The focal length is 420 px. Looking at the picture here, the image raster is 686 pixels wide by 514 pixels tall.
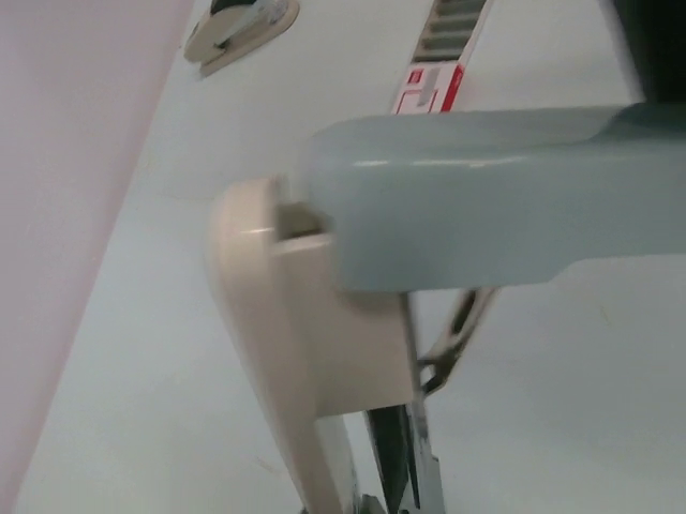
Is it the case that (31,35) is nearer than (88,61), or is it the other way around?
(31,35)

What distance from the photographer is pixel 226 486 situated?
1.112ft

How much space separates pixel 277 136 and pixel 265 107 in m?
0.03

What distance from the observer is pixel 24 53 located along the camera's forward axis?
0.45m

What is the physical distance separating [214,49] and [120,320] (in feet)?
0.99

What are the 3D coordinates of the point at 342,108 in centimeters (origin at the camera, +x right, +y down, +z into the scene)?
(-0.3, -9.3, 25.7)

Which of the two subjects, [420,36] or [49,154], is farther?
[49,154]

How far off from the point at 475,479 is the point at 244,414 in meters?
0.18

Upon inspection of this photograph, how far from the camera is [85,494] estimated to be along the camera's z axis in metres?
0.41

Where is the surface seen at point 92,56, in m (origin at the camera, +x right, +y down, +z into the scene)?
(-0.298, -0.240, 0.486)

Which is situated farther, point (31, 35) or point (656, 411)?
point (31, 35)

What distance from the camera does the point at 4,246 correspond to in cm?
49.8

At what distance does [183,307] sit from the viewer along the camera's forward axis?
0.38 metres

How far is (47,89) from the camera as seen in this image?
0.47m

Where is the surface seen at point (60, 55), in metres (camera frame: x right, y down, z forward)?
(-0.324, -0.232, 0.469)

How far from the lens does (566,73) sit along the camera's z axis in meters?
0.18

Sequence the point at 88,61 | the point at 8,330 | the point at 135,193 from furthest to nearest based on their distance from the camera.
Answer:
the point at 8,330 > the point at 88,61 > the point at 135,193

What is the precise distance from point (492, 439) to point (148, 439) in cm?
35.8

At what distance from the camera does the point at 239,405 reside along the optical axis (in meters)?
0.33

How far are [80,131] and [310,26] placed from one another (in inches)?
15.22

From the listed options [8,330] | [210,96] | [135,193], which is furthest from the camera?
[8,330]

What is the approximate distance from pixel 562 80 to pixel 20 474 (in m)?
0.56

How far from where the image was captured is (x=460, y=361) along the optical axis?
216mm
